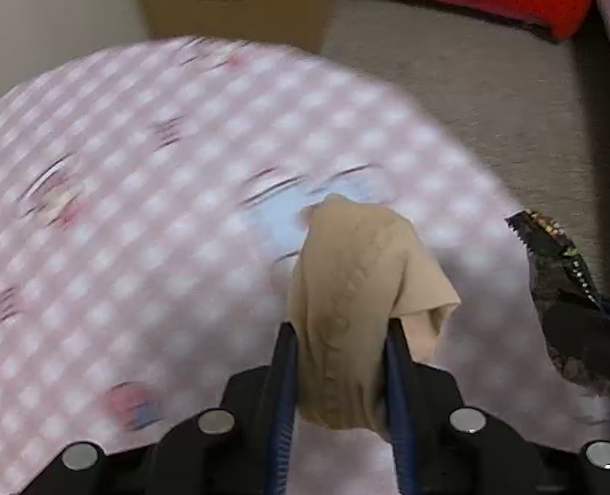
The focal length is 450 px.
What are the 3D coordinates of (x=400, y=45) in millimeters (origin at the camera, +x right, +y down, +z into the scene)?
(274, -591, 1206)

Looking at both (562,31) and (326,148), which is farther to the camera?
(562,31)

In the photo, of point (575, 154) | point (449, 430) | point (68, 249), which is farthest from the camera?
point (575, 154)

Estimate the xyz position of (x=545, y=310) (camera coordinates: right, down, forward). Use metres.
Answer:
(0.088, 0.024, 0.148)

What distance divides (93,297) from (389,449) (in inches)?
7.43

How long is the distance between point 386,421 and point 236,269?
0.153 m

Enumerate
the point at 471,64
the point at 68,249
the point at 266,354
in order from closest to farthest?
the point at 266,354 → the point at 68,249 → the point at 471,64

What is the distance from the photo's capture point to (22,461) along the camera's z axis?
214mm

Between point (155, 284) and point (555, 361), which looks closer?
point (555, 361)

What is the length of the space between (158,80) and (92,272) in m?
0.146

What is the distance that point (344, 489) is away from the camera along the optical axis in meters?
0.211

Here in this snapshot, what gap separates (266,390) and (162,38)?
1.210 m

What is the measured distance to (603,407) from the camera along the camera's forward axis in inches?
8.42

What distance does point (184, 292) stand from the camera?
0.816ft

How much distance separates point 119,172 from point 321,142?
0.438 ft

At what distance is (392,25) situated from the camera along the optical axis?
4.044ft

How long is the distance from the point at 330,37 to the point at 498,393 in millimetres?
1214

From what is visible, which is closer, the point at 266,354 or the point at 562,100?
the point at 266,354

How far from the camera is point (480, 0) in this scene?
3.717ft

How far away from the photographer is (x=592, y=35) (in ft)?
4.039

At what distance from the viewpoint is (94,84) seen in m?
0.303

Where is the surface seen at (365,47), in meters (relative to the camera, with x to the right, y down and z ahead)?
(0.168, -0.576, 1.204)

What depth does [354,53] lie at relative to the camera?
3.924 feet
